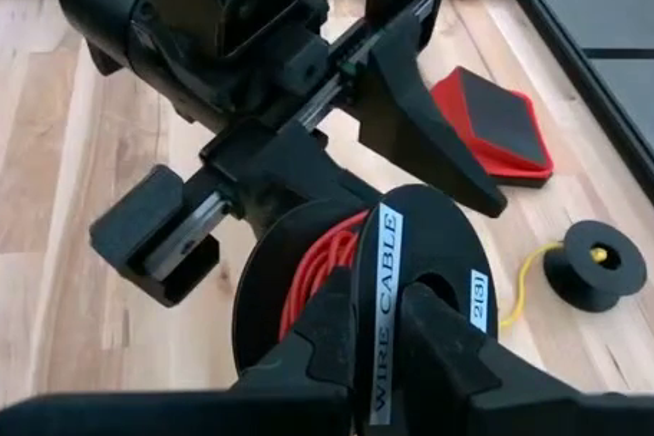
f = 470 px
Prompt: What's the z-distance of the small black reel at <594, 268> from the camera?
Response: 35.8 cm.

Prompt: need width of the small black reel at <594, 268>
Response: 7.1 cm.

